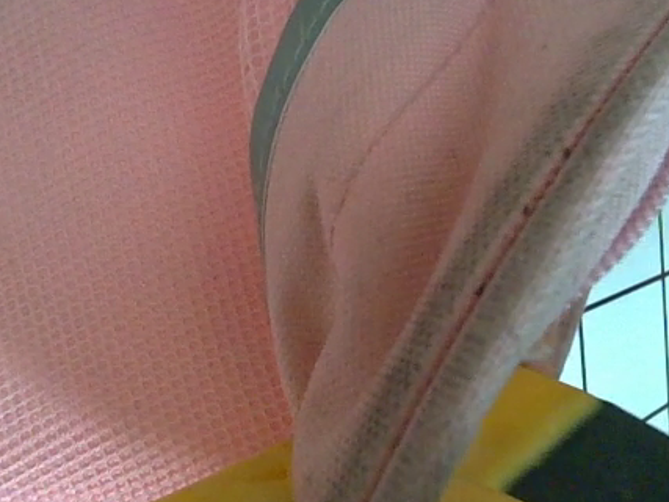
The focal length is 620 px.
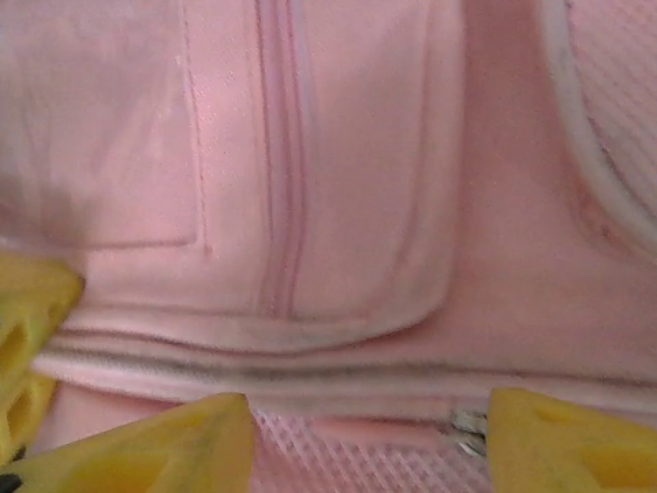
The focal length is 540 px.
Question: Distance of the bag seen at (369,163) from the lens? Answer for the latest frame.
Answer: 11.4 cm

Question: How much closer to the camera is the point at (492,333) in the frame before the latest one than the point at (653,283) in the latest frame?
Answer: 4.3 cm

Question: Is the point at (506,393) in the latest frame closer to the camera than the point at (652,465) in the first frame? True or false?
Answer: true

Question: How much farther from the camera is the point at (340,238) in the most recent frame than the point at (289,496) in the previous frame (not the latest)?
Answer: 4.5 cm

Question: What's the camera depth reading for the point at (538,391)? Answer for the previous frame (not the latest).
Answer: 11.7 cm

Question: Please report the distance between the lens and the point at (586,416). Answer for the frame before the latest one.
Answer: 11.5 cm

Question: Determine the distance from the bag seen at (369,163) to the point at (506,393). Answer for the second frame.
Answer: 5.4 cm

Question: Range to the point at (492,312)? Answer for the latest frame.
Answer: 11.0 cm

